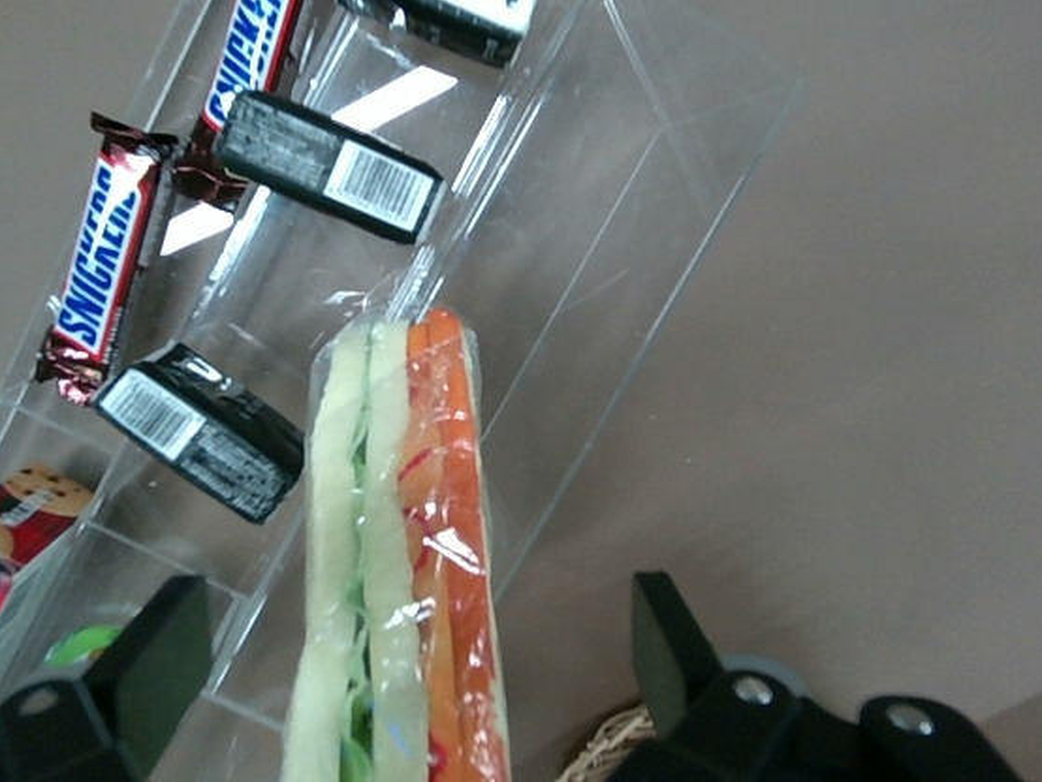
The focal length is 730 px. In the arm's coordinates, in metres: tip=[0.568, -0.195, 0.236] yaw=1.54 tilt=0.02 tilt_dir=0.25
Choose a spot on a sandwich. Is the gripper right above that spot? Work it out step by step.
Sandwich: pixel (401, 536)
Going straight down, the gripper lands at: (436, 505)
Error right in the image ≈ -0.009 m
Error up in the image ≈ -0.006 m
Image right, in the arm's axes = (cos(yaw), sin(yaw)) = (cos(1.54), sin(1.54)) = (0.031, 1.000)
Image up, in the arm's axes = (-sin(yaw), cos(yaw)) = (-1.000, 0.031)
Move = error right · image right + error up · image up = -0.009 · (0.031, 1.000) + (-0.006) · (-1.000, 0.031) = (0.006, -0.009) m
Target = tip + move = (0.568, -0.195) + (0.006, -0.009) = (0.574, -0.204) m
Distance to move = √(0.006² + (-0.009)²) = 0.011 m
Lined up (within 0.02 m)? 0.011 < 0.02, so yes
